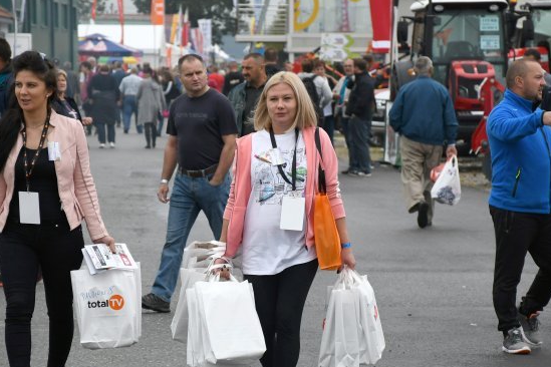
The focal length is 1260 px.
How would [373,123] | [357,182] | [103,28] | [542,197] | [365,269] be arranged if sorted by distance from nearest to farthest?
1. [542,197]
2. [365,269]
3. [357,182]
4. [373,123]
5. [103,28]

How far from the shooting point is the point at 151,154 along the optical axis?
2813cm

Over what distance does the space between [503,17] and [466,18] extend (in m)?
0.71

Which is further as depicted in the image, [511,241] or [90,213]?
[511,241]

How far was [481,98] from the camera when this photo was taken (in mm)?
22916

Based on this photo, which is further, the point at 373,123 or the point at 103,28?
the point at 103,28

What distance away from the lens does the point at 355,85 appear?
22.2m

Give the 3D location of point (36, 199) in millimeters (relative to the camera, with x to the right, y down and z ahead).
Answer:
(-1172, 76, 6195)

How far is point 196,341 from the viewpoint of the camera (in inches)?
223

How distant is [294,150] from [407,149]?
29.6ft

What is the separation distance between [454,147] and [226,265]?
8134mm

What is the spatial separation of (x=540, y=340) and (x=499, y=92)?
1533 cm

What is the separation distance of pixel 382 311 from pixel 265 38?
51.3 metres

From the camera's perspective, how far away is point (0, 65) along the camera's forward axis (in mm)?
9434

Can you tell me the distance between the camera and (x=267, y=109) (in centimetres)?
604

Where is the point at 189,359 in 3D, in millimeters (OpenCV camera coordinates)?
(-392, 800, 5721)

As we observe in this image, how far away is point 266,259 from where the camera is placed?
234 inches

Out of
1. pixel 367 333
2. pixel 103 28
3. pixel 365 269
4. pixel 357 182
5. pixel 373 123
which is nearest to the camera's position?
pixel 367 333

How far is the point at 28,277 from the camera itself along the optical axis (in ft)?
20.4

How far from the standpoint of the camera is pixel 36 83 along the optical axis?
20.5 feet

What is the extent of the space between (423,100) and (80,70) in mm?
30187

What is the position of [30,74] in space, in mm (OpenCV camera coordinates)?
(-1209, -537, 6250)

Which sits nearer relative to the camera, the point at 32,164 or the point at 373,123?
the point at 32,164
